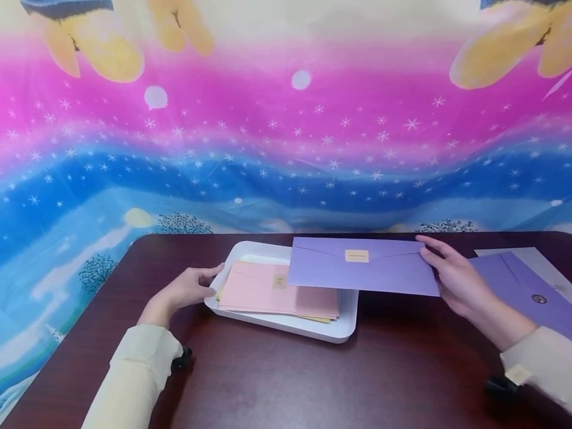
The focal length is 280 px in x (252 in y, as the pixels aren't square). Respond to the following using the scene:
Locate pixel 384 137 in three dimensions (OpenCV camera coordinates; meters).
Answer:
(0.151, -0.132, 0.447)

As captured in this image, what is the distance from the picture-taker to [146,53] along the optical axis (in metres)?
0.420

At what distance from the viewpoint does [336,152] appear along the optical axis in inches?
18.66

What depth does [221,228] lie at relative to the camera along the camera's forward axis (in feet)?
2.260

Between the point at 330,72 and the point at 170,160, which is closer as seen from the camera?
the point at 330,72

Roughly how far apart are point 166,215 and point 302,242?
0.367 meters

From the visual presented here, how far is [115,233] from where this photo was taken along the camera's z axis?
64.3 centimetres

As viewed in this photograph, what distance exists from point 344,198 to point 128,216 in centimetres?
51.8

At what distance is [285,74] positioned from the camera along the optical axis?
397 mm

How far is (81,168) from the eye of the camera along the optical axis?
55.2 centimetres

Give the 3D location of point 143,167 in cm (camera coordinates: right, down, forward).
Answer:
(-29.5, -10.8, 55.7)

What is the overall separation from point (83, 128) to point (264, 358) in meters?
0.574

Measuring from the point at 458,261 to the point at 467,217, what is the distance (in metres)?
0.243

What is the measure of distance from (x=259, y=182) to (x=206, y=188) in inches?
4.43

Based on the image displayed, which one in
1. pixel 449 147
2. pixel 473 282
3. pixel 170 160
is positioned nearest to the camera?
pixel 473 282

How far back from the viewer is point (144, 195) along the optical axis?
0.629 metres

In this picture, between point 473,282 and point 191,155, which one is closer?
point 473,282

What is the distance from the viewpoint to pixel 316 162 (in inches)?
19.07

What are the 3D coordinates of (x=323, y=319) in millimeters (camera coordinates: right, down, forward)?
(64, 202, 494)

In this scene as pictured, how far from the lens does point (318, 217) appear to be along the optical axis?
613 millimetres

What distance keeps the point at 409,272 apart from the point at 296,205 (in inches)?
9.71

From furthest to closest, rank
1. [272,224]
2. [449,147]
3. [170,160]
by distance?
[272,224] → [170,160] → [449,147]
